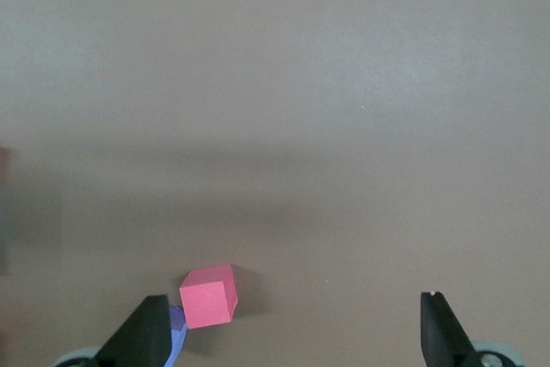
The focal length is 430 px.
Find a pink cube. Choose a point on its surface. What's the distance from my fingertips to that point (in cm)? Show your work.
Where the fingertips would meet: at (296, 299), depth ≈ 16.4 cm
Pink cube: at (207, 290), depth ≈ 56.1 cm
Ahead = object depth - fingertip depth = 56.1 - 16.4 = 39.7 cm
Right of the fingertips ≈ -14.3 cm
Down from the fingertips ≈ 13.4 cm
Straight-line distance = √(ahead² + right² + down²) = √(39.7² + (-14.3)² + 13.4²) = 44.3 cm
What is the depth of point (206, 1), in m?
0.582
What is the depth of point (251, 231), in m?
0.614
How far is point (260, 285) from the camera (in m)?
0.623
